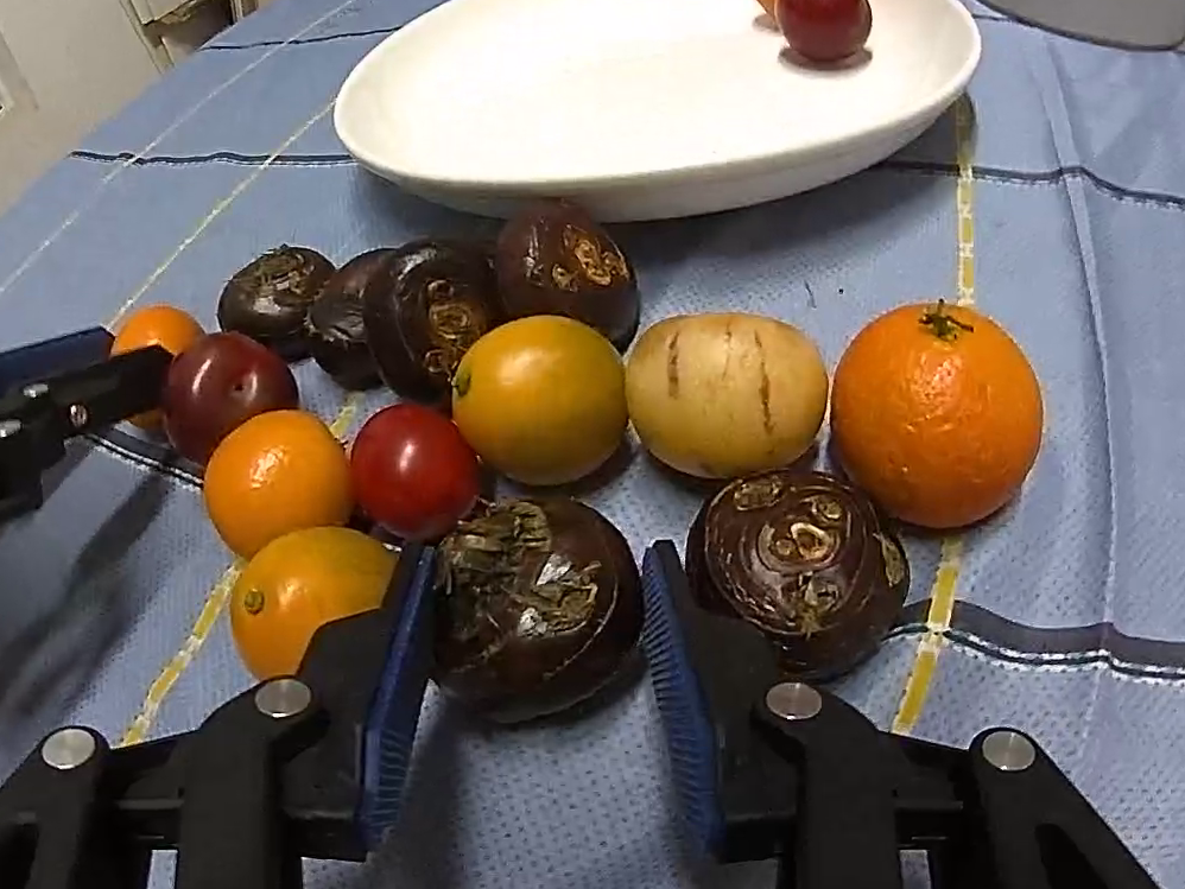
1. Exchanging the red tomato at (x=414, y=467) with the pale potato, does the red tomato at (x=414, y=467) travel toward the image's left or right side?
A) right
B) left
A)
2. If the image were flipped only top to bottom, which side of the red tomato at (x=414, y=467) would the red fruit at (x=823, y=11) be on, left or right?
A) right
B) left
A)
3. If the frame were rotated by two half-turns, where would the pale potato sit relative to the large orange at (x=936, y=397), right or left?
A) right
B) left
B)
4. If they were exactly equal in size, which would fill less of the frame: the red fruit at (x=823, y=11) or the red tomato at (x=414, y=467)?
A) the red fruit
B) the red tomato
A)
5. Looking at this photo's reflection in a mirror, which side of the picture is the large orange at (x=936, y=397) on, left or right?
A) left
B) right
A)
